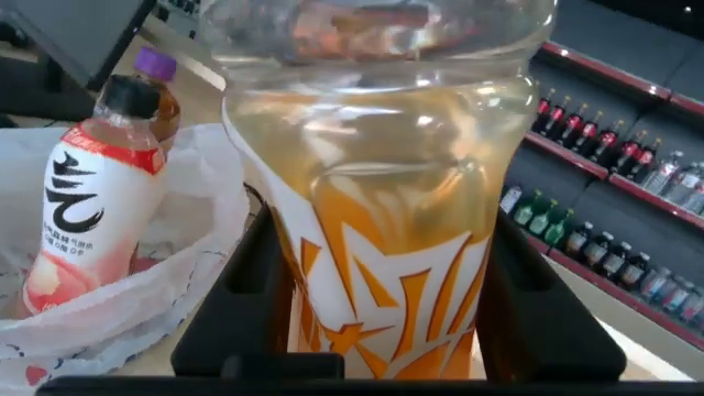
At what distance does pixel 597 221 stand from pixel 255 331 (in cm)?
205.0

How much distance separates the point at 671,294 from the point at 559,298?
76.55 inches

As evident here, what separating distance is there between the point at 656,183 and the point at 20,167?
6.420 feet

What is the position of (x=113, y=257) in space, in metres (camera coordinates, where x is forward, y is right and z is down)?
(0.233, -0.154, 0.039)

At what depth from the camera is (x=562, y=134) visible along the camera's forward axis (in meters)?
1.65

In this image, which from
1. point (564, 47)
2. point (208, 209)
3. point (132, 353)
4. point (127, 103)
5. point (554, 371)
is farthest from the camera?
point (564, 47)

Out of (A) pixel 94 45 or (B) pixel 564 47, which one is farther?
(B) pixel 564 47

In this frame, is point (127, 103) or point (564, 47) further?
point (564, 47)

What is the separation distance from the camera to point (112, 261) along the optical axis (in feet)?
0.77

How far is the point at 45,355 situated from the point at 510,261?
29.9 centimetres

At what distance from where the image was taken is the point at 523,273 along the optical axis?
0.09 metres

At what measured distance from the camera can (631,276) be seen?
1546mm

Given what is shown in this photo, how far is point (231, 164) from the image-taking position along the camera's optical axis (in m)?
0.41

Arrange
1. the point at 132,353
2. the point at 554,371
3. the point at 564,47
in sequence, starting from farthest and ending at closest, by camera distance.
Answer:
the point at 564,47 → the point at 132,353 → the point at 554,371

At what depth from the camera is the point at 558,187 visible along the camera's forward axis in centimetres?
179.2

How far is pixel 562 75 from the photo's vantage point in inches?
67.59

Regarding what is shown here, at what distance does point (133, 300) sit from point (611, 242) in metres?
1.91

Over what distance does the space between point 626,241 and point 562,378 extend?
80.80 inches

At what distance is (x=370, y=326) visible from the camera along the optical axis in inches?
3.24

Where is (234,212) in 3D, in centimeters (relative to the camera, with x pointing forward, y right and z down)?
(38.9, -12.5, 1.5)

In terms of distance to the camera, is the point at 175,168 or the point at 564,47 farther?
the point at 564,47

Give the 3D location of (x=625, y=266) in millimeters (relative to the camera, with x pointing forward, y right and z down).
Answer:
(1575, 1208, 299)

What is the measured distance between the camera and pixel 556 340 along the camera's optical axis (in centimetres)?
6.7
